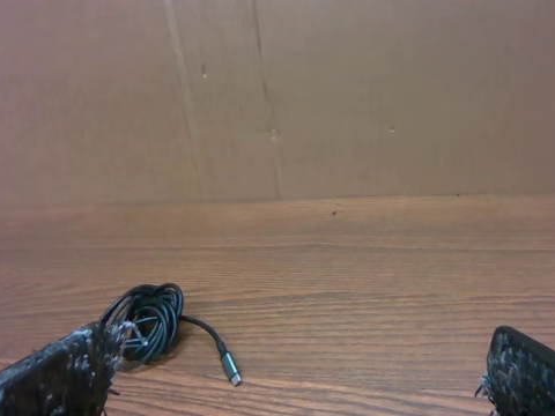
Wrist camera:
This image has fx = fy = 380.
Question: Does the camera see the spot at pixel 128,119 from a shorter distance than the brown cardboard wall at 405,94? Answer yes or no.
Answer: No.

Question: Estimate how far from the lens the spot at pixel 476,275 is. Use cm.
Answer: Close to 39.2 cm.

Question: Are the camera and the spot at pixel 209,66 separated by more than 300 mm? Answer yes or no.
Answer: Yes.

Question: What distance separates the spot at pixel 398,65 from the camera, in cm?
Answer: I'd say 52.7 cm.

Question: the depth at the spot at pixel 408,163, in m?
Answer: I'd say 0.581 m.

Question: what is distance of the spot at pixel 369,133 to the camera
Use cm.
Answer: Around 57.7 cm.

